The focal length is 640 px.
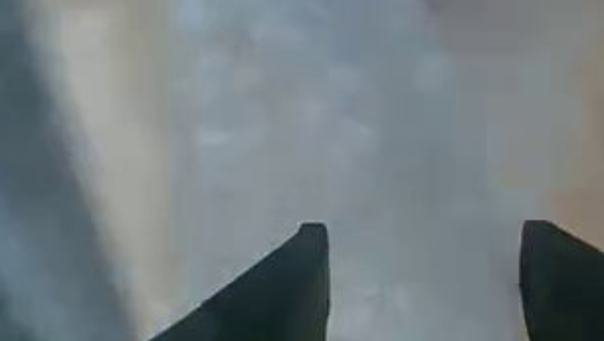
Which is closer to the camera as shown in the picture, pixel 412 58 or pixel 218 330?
pixel 218 330

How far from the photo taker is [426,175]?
0.203 metres

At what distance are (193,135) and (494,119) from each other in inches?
4.46

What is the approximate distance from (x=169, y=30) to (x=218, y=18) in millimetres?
23

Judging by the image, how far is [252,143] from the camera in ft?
0.768

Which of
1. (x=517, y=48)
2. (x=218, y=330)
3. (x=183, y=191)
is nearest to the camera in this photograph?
(x=218, y=330)

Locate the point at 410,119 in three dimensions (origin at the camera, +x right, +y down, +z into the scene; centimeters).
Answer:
(3.6, -1.7, 20.6)

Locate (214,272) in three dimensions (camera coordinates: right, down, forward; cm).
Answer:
(-3.1, 3.7, 24.1)

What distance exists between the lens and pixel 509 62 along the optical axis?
19.1cm

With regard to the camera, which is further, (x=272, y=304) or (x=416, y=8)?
(x=416, y=8)

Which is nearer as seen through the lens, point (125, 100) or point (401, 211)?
point (401, 211)

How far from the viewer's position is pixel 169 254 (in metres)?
0.251

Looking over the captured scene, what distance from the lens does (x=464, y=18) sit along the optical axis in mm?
197

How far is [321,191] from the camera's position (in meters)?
0.221

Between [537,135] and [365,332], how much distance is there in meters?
0.084

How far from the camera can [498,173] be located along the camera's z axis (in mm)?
192

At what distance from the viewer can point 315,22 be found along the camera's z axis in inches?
8.78

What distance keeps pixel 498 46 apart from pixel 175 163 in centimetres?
12.8

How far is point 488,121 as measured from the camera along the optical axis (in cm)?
19.4

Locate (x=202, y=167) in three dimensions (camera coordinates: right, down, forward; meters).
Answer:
(-0.036, -0.001, 0.244)

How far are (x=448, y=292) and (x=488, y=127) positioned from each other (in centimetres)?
5.3

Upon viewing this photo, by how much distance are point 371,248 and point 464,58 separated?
0.069m

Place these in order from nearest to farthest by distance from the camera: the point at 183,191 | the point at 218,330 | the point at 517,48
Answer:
the point at 218,330 < the point at 517,48 < the point at 183,191
